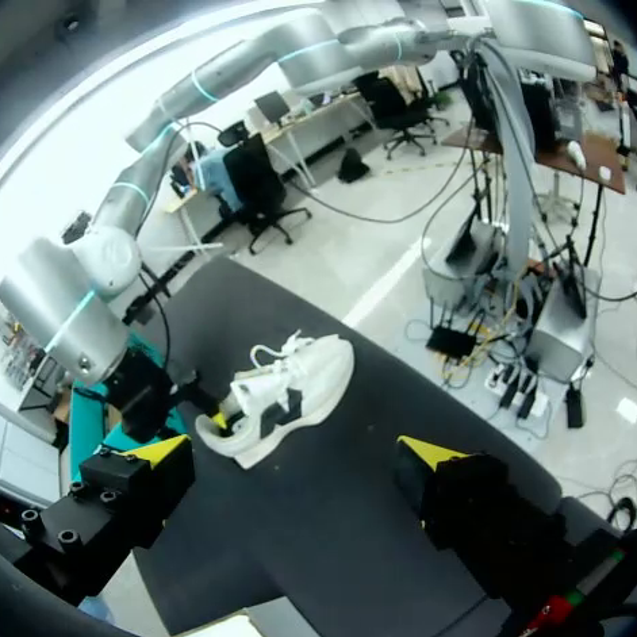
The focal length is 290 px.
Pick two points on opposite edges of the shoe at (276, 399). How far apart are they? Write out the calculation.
Physical size ≈ 25.6 cm
Edge pixels: (232, 456), (327, 335)
Apparent size = √((327 - 232)² + (456 - 335)²) = 154 px
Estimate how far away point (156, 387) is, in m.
0.317
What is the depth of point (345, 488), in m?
0.367
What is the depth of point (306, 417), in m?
0.452
